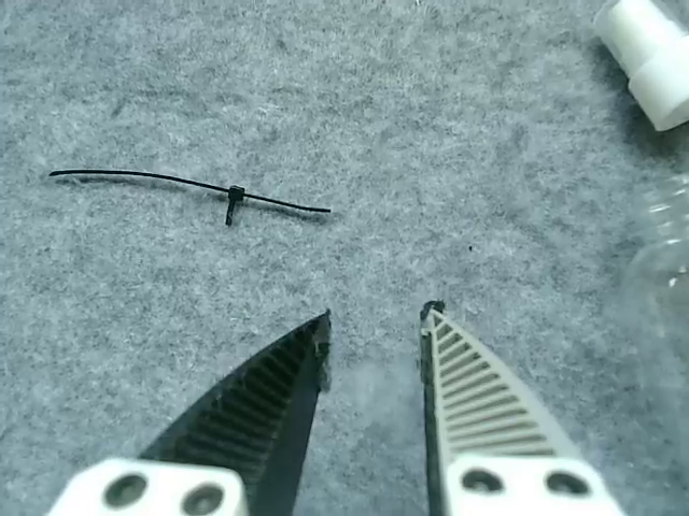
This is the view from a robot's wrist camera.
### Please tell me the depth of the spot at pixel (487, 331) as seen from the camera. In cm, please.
15.4 centimetres

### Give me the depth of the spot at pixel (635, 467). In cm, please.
14.3 centimetres

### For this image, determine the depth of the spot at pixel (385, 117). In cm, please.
16.8 centimetres

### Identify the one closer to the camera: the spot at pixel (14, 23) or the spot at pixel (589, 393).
The spot at pixel (589, 393)

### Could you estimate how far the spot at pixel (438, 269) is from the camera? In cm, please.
15.9 centimetres

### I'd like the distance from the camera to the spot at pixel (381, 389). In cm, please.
15.8 centimetres

